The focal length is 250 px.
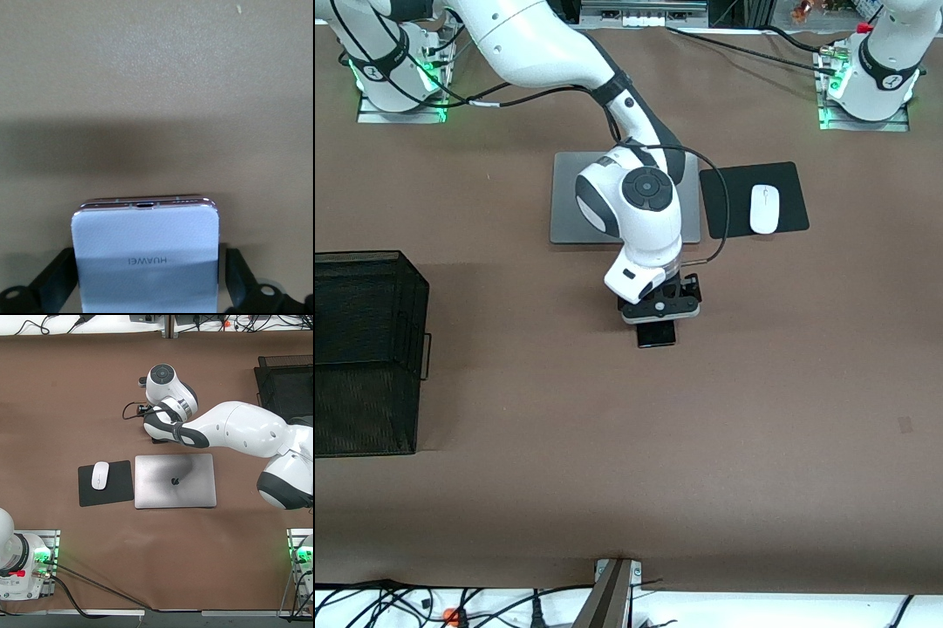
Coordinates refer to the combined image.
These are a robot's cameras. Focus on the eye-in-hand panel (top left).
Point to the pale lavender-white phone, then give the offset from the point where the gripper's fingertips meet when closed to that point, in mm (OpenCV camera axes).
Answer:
(146,257), offset (-2, -12, -35)

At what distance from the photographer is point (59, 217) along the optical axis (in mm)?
138

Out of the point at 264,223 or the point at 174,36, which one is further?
the point at 264,223

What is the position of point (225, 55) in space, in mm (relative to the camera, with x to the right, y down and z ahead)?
(34, -51, 125)

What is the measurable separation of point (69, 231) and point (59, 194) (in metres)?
0.022

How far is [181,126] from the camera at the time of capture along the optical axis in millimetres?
131

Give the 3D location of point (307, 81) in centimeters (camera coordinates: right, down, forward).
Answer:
(8.0, -3.9, 13.0)

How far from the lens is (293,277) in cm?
15.5

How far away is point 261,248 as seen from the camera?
5.87 inches

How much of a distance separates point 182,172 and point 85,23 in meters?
0.086

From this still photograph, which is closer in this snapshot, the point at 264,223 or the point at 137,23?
the point at 137,23

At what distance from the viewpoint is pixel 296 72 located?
0.421ft

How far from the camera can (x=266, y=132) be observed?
134mm

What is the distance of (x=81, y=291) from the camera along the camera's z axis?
0.131 meters

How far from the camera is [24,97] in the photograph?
12.4 centimetres

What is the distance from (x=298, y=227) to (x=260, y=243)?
0.025m

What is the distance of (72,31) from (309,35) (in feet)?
0.385
